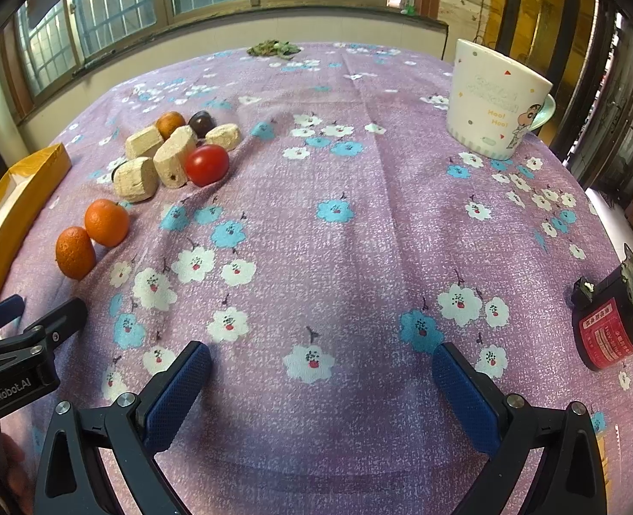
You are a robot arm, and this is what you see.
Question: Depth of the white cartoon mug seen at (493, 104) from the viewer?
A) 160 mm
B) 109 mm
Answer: A)

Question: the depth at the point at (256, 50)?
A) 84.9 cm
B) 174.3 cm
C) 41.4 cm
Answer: C)

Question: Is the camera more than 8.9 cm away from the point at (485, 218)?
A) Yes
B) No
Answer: A)

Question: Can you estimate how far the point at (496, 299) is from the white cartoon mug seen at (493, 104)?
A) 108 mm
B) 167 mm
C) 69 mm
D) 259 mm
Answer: B)

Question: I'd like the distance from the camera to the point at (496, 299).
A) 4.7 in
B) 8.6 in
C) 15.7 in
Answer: A)

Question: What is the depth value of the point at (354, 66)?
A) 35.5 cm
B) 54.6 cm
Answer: A)

